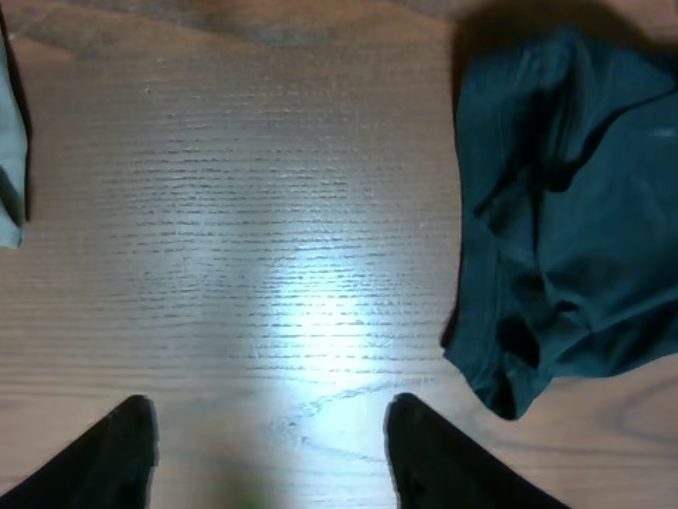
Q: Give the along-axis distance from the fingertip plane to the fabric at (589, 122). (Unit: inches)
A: 4.2 in
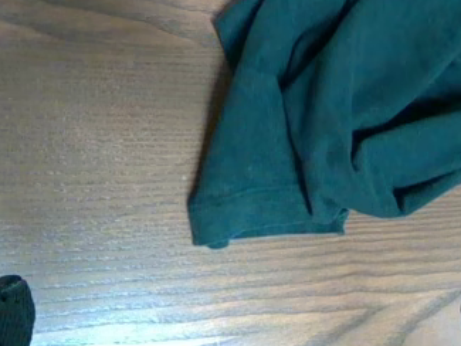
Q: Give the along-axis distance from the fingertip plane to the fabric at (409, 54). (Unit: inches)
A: 10.9 in
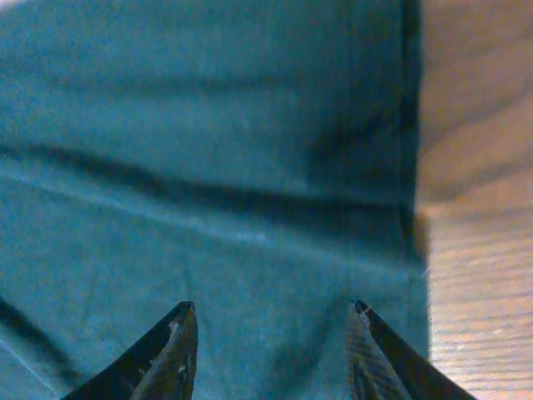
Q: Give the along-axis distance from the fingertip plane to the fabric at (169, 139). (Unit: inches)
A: 3.7 in
